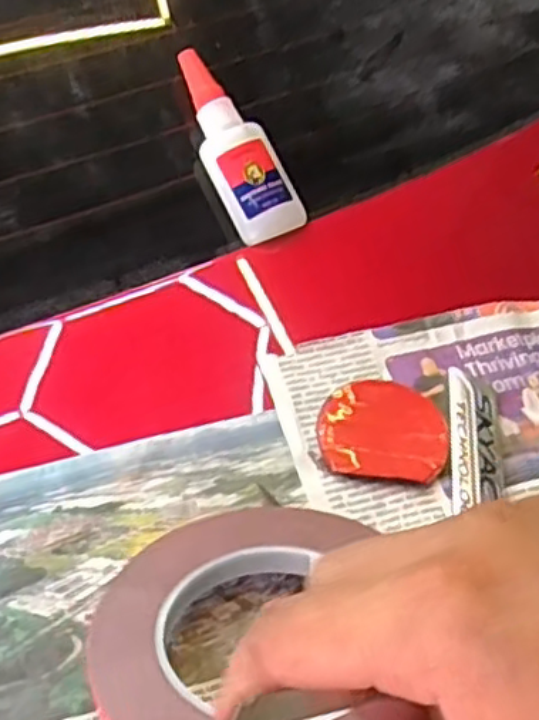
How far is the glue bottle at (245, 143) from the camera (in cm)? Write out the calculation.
Endpoints: (182, 50), (280, 236)
Real size ≈ 11.5 cm
Size in pixels = √((280 − 182)² + (236 − 50)²) = 210 px
Focal length ≈ 850 px
Distance = focal length × real size ÷ size in pixels = 850 × 11.5 ÷ 210 = 46.5 cm
